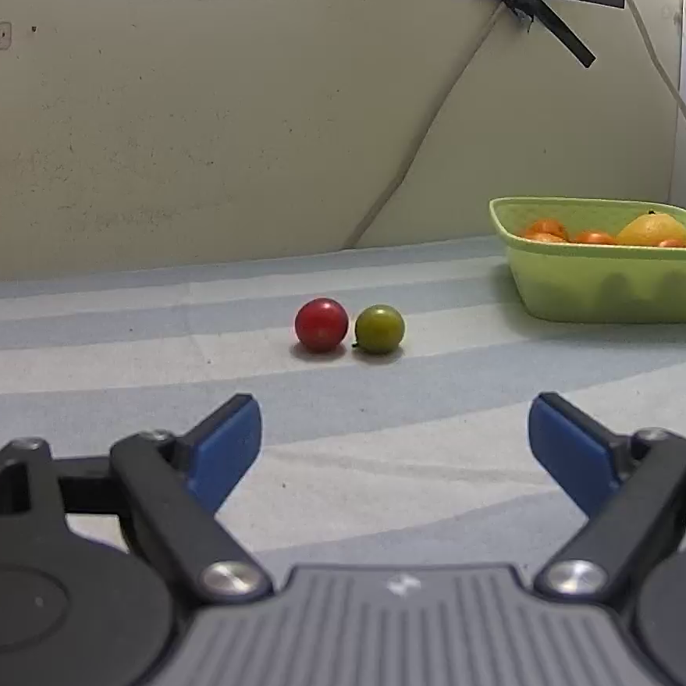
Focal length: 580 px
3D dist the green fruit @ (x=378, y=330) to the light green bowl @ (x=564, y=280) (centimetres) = 12
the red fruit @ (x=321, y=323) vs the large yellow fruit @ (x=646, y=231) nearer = red fruit
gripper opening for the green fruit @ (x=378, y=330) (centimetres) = 3
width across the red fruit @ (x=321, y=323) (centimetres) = 3
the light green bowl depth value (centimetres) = 35
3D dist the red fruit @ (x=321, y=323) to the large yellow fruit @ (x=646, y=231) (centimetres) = 23
